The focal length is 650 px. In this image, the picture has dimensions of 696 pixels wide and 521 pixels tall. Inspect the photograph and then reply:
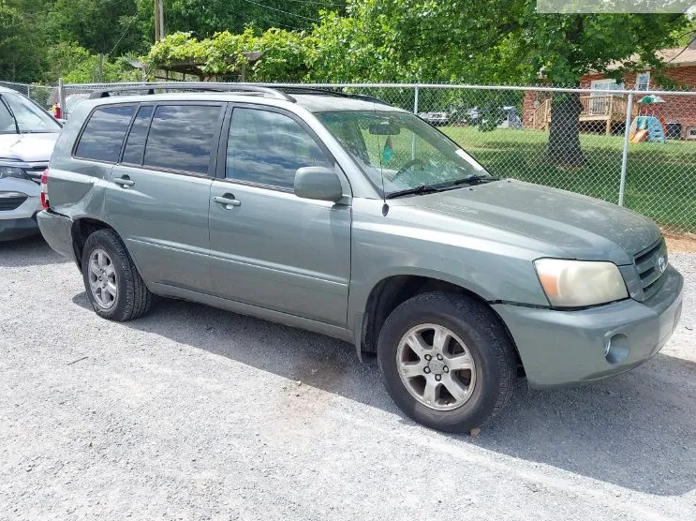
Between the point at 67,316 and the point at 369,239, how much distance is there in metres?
3.28

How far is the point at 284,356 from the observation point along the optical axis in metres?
4.85

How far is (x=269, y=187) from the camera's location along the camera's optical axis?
4.31 meters

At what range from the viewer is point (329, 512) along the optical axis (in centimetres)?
302

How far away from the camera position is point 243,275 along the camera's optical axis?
4.43 m

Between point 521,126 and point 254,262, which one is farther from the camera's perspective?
point 521,126

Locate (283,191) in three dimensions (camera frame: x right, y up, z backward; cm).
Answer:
(-42, 45, -423)

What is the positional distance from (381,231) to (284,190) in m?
0.82

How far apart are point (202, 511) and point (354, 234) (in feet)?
5.61

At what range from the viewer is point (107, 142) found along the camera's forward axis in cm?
540

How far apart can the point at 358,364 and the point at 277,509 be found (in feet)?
5.88

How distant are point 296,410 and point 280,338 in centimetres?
123

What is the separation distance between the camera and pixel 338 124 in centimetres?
431

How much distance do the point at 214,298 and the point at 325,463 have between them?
69.5 inches

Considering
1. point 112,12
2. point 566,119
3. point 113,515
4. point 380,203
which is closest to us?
point 113,515

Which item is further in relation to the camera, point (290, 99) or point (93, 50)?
point (93, 50)

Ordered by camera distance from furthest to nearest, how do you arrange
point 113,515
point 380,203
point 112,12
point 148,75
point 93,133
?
point 112,12
point 148,75
point 93,133
point 380,203
point 113,515

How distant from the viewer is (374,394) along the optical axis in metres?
4.27

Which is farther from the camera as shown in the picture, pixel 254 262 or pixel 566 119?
pixel 566 119

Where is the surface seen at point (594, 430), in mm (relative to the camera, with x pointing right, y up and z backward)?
(1441, -995, -3784)

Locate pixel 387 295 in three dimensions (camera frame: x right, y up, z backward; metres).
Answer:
(0.24, -0.21, -3.96)

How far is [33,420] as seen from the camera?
3.89m

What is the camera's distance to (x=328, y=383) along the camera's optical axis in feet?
14.5
